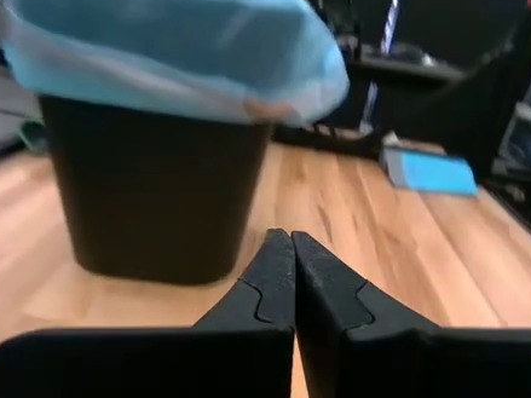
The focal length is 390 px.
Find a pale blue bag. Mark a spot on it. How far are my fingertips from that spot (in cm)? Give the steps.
Where the fingertips would meet: at (295, 252), depth ≈ 11.0 cm
Pale blue bag: at (157, 39), depth ≈ 23.9 cm
Forward = object depth − fingertip depth = 23.9 − 11.0 = 12.9 cm
Right of the fingertips ≈ -7.2 cm
Down from the fingertips ≈ -10.8 cm
Total distance = √(forward² + right² + down²) = √(12.9² + (-7.2)² + (-10.8)²) = 18.3 cm
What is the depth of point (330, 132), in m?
0.728
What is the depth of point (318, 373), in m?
0.077
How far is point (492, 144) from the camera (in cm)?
69.0
